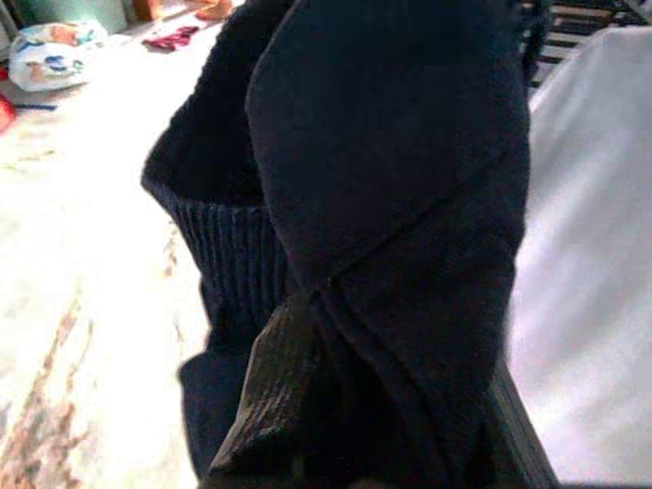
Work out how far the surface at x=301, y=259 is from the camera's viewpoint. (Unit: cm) 6.4 centimetres or so.
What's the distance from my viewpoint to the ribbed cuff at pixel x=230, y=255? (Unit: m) Around 0.092 metres.
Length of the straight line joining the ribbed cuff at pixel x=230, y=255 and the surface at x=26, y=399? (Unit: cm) Straight line: 92.4 centimetres.
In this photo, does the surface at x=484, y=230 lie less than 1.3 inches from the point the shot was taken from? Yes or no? no
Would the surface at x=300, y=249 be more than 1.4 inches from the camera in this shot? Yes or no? yes
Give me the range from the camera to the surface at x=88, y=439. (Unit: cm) I'd say 73.4 centimetres.
